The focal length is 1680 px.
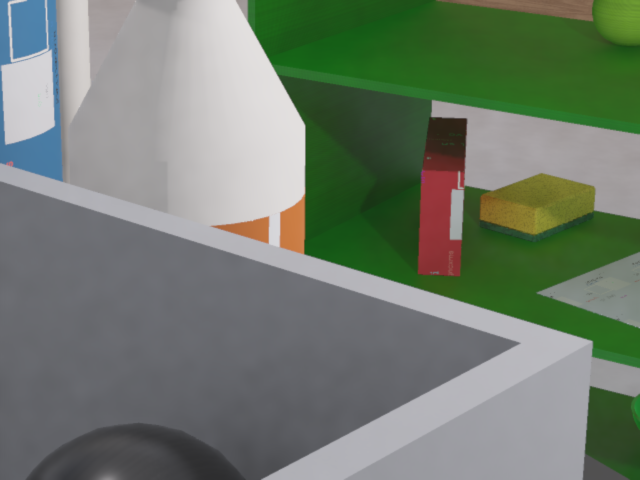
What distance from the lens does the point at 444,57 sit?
139.6 centimetres

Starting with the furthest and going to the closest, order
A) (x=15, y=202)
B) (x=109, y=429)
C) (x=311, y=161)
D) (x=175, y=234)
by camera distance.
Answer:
(x=311, y=161) > (x=15, y=202) > (x=175, y=234) > (x=109, y=429)

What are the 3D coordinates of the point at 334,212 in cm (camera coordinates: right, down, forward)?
(1.3, -2.5, 153.1)

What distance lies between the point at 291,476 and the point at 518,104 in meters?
1.010

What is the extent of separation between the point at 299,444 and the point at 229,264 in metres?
0.042

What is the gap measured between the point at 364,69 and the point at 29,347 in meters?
0.954

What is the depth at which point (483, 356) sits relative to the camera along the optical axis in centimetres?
32.6

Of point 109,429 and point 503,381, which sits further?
point 109,429

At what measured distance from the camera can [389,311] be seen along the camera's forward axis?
33.9 cm

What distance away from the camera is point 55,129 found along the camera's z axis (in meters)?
0.523

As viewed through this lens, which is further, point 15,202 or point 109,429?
point 15,202

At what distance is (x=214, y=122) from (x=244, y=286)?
7.6 cm

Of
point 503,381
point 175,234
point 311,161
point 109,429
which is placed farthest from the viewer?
point 311,161

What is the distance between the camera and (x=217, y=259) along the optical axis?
1.206ft

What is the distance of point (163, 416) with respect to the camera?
0.392 m

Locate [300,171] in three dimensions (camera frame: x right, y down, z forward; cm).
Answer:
(-0.5, -1.8, 45.0)

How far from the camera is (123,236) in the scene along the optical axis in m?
0.386

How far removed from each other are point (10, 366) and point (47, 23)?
127mm

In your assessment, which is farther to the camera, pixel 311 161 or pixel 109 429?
pixel 311 161

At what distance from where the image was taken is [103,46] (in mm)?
3832

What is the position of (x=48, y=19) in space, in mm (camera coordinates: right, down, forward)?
(-82, -67, 509)

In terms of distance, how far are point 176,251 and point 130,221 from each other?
0.015 metres

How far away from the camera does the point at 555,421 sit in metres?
0.316
